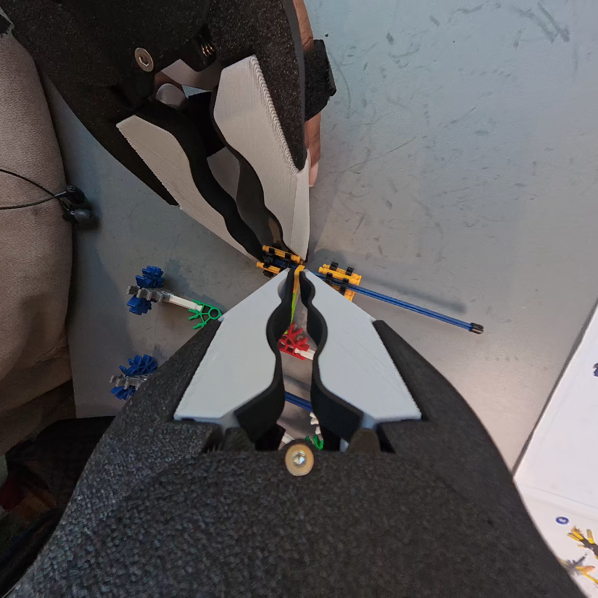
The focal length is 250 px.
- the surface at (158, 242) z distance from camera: 20.2 cm
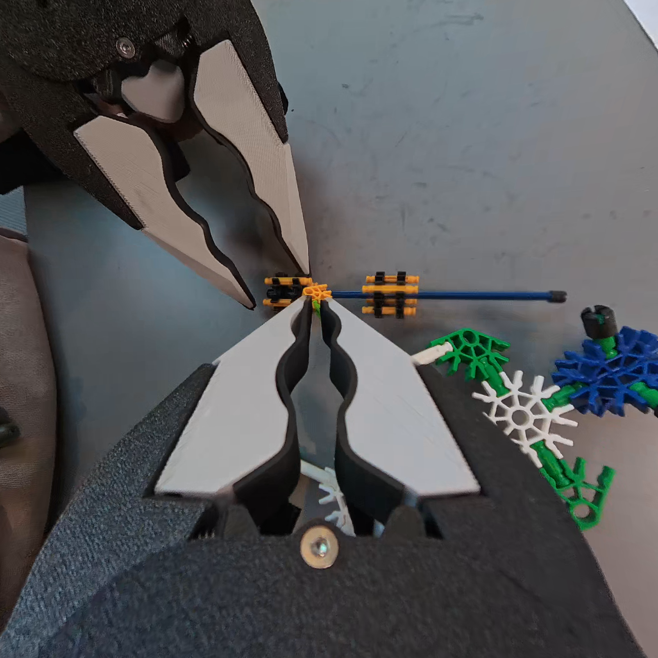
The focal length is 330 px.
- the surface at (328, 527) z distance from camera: 5.6 cm
